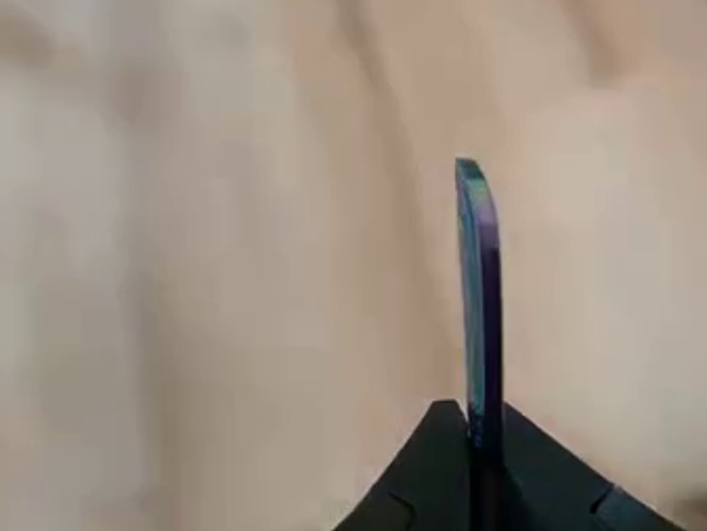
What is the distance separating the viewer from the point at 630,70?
0.731ft

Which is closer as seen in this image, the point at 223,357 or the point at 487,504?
the point at 487,504

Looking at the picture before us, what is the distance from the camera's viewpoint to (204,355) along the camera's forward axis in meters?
0.286

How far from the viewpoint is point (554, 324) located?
214 mm

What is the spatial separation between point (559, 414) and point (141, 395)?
0.595 feet

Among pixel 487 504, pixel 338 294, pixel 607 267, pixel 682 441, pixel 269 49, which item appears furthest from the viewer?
pixel 269 49

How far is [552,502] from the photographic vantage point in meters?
0.068

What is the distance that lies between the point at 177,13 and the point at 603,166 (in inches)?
9.25

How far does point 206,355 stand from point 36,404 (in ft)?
0.344

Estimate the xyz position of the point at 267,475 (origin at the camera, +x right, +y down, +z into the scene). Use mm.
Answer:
(-32, 79, 255)

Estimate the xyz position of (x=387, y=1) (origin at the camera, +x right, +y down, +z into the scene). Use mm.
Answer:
(15, -108, 286)

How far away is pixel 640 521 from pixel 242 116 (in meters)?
0.275

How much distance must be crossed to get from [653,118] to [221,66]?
0.651 ft

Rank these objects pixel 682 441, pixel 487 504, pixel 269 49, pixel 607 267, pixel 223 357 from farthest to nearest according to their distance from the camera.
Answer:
pixel 269 49 > pixel 223 357 > pixel 607 267 > pixel 682 441 > pixel 487 504

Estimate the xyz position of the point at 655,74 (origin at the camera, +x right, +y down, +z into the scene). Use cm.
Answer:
(9.9, -6.3, 21.8)

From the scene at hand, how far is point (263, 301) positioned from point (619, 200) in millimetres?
142

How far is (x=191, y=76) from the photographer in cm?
33.6

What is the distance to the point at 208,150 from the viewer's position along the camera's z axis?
31.7cm

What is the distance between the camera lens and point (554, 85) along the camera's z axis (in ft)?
0.775

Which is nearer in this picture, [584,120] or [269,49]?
[584,120]

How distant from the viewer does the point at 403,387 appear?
0.235 metres

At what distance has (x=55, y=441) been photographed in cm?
31.9

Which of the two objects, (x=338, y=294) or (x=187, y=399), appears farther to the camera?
(x=187, y=399)
